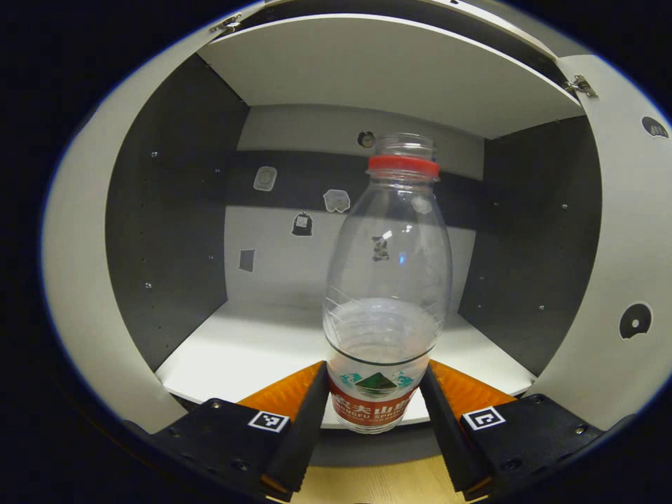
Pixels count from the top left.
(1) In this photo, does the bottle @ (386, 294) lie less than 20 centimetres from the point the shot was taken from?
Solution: Yes.
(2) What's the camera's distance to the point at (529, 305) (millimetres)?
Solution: 220 millimetres.
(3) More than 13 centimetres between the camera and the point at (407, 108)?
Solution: Yes.
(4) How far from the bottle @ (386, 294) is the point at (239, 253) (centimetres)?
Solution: 36.8 centimetres.
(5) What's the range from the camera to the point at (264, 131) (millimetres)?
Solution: 351 millimetres.
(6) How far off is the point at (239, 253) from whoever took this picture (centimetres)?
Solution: 39.2 centimetres.
